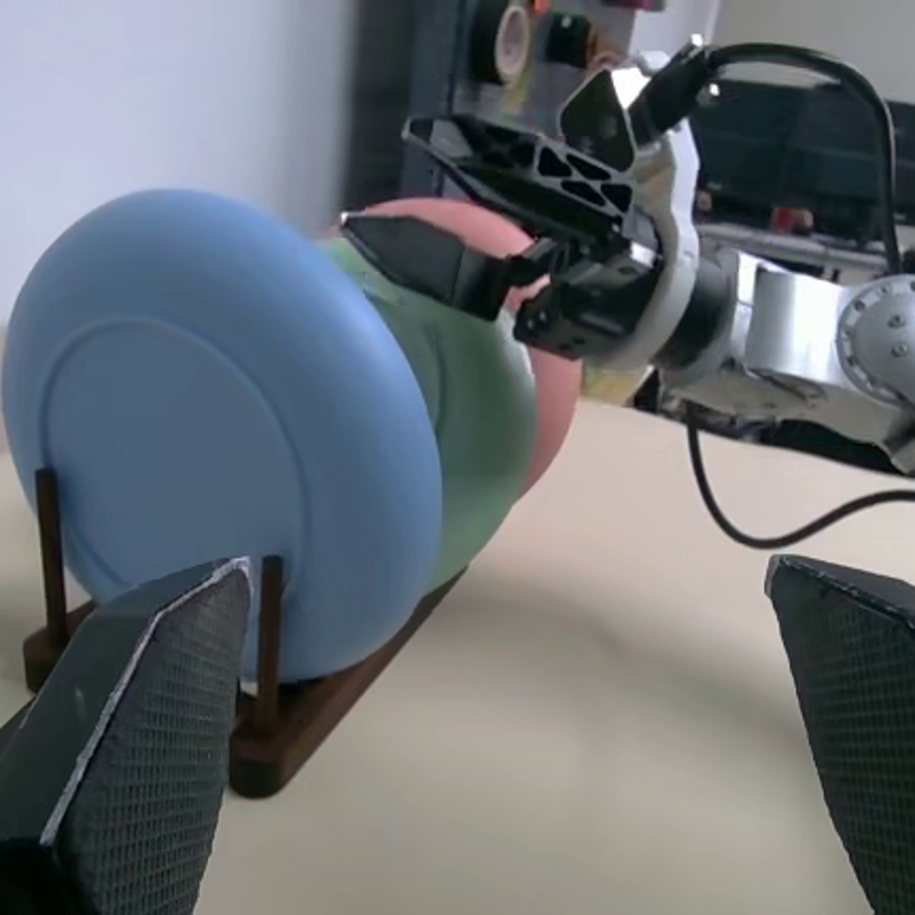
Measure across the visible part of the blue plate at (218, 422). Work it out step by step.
True size ≈ 15.3 cm
Edges: (9, 336), (441, 514)
Size in the image = √((441 − 9)² + (514 − 336)²) = 467 px
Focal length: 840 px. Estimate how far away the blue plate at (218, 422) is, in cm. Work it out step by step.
Distance from the camera = focal length × true size / size in the image = 840 × 15.3 / 467 = 27.5 cm
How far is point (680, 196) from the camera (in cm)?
31.6
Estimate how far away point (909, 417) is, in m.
0.31
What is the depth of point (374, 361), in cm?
24.5
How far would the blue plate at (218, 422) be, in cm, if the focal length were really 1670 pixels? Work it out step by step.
Distance from the camera = focal length × true size / size in the image = 1670 × 15.3 / 467 = 54.7 cm
